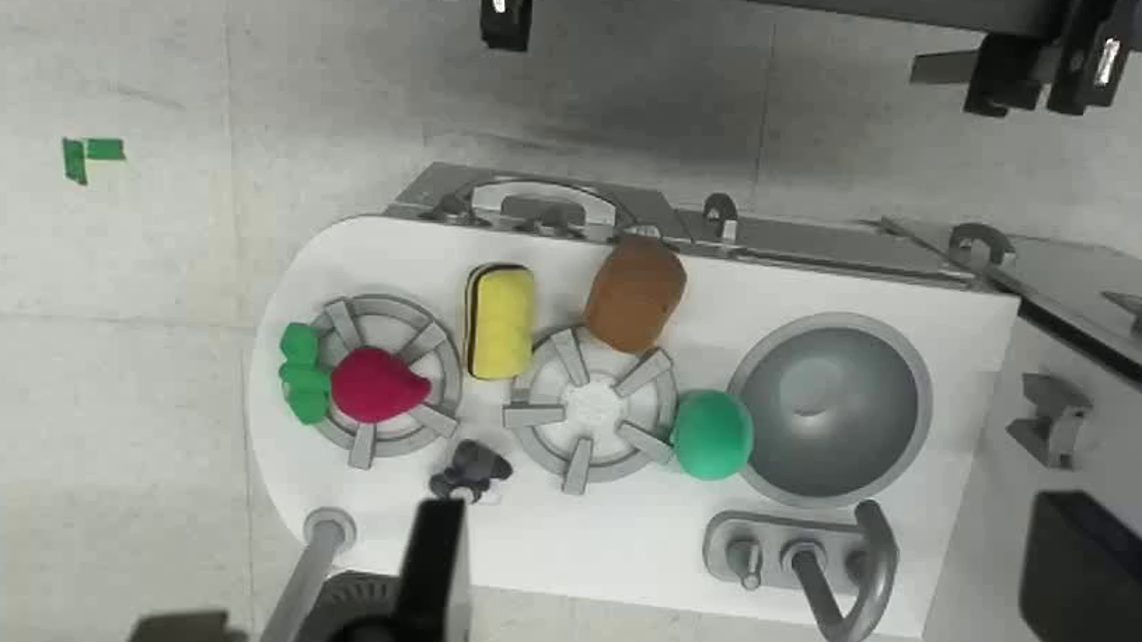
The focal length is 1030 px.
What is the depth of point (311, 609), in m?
0.777
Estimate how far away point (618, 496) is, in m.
0.836
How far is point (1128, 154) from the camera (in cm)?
117.5
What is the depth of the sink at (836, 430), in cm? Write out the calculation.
Real size ≈ 15.2 cm
Edge pixels: (819, 314), (847, 505)
Apparent size = √((847 - 819)² + (505 - 314)²) = 193 px
Depth = focal length × real size / apparent size = 1030 × 15.2 / 193 = 81.1 cm
